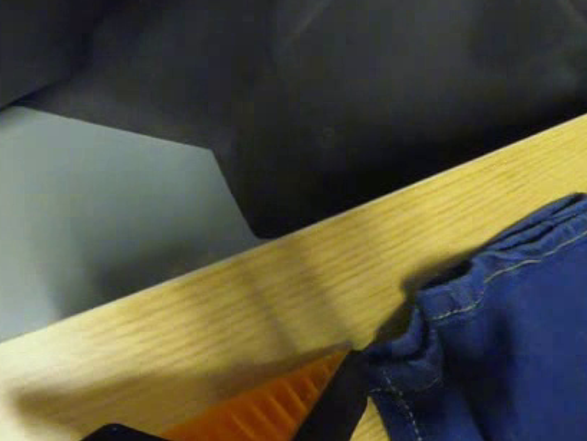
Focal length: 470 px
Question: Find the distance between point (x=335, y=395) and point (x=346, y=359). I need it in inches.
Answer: 0.6 in

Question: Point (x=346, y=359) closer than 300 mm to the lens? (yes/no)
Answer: Yes.

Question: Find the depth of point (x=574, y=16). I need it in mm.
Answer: Around 179 mm.

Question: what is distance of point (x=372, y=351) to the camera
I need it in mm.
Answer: I'd say 139 mm.

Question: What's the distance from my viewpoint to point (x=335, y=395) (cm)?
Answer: Looks like 12.4 cm.

